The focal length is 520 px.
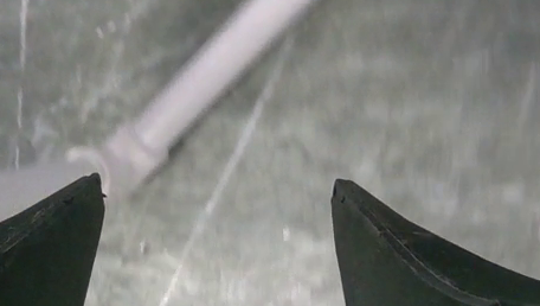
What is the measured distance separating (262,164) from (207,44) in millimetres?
79

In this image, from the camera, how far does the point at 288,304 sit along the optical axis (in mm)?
303

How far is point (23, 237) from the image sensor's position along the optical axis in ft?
0.309

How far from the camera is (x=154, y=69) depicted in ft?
1.054

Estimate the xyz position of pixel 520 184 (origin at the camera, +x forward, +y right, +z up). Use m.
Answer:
(0.257, 0.120, -0.015)

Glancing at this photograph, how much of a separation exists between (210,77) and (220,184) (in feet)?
0.219

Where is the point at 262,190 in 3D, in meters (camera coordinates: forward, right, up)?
(0.303, -0.005, -0.021)

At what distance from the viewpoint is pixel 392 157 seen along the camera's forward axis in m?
0.276

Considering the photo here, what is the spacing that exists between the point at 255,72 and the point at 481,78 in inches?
4.71

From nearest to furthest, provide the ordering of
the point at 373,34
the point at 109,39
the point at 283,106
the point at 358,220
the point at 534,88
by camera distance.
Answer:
the point at 358,220, the point at 534,88, the point at 373,34, the point at 283,106, the point at 109,39

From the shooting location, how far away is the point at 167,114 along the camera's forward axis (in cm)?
29.3

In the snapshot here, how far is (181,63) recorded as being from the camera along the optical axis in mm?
314

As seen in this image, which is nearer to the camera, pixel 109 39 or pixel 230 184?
pixel 230 184

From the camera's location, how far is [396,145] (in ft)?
0.902

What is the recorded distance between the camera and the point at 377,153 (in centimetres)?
27.9

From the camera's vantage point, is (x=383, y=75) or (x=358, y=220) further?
(x=383, y=75)

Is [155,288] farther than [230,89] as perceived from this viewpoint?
Yes

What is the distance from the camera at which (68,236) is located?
0.385 ft

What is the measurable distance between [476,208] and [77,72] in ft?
0.855

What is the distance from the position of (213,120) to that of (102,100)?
0.084 meters

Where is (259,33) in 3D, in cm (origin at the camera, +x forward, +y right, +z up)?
(27.2, -0.6, 6.4)

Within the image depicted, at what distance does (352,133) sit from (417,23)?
0.217 ft

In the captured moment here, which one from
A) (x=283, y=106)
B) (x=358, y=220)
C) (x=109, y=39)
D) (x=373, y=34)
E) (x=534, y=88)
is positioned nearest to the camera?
(x=358, y=220)
